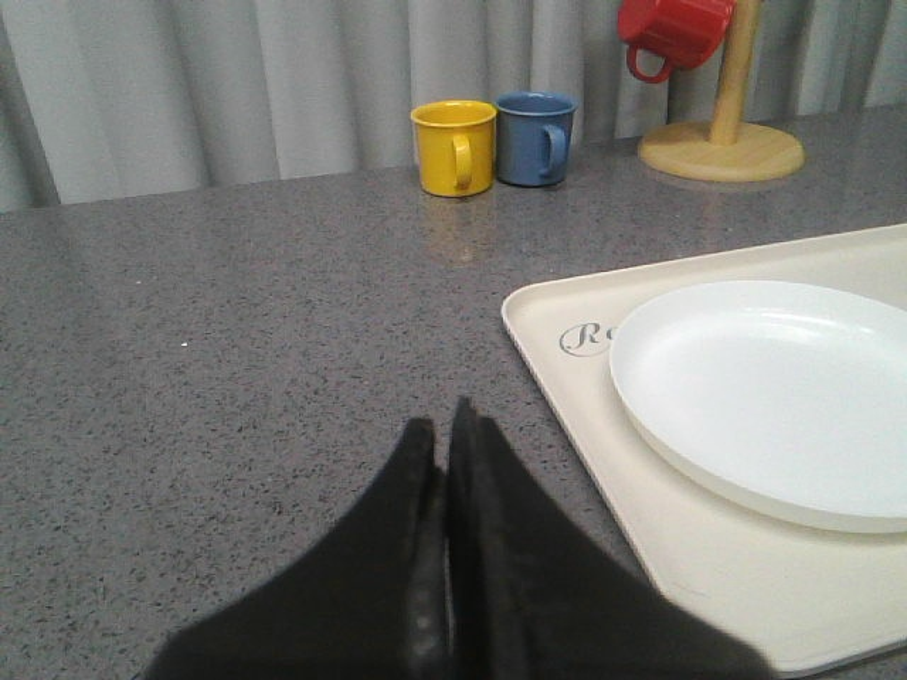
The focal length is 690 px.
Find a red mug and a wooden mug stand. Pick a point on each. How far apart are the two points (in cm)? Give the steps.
Red mug: at (675, 29), depth ≈ 57.2 cm
Wooden mug stand: at (726, 149), depth ≈ 65.8 cm
Difference in the image plane ≈ 10.9 cm
Depth difference = 65.8 − 57.2 = 8.6 cm
Total distance = √(difference in the image plane² + depth difference²) = √(10.9² + 8.6²) = 13.9 cm
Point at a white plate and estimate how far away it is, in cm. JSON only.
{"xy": [763, 386], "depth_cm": 36.4}
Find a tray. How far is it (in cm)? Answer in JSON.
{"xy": [814, 595], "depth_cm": 25.9}
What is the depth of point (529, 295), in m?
0.44
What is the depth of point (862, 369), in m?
0.37
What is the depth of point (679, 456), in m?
0.30
